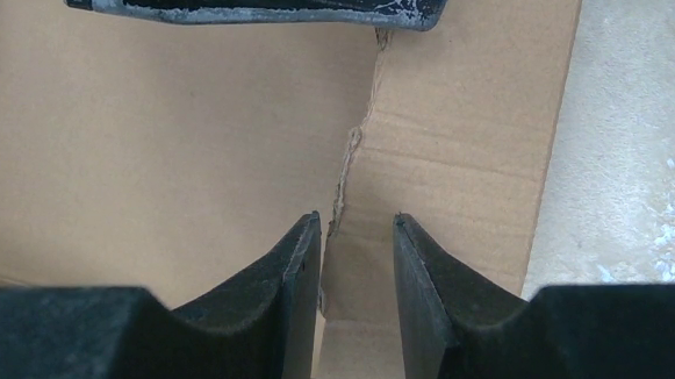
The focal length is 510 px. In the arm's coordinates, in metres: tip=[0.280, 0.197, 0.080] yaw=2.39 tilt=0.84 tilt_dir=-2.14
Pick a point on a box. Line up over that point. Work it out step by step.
Box: pixel (102, 149)
Spot straight below the gripper: (359, 208)
Error right in the picture ≈ -0.144 m
Error up in the picture ≈ 0.015 m
Picture right, in the arm's axes = (cos(yaw), sin(yaw)) = (cos(2.39), sin(2.39)) = (-0.731, 0.683)
Picture up, in the arm's axes = (-sin(yaw), cos(yaw)) = (-0.683, -0.731)
Move = error right * picture right + error up * picture up = -0.144 * (-0.731, 0.683) + 0.015 * (-0.683, -0.731) = (0.095, -0.109) m
New position = tip + move = (0.280, 0.197) + (0.095, -0.109) = (0.375, 0.088) m
Distance to move = sqrt(0.095^2 + (-0.109)^2) = 0.145 m
Already lined up (within 0.02 m)? 0.145 >= 0.02, so no
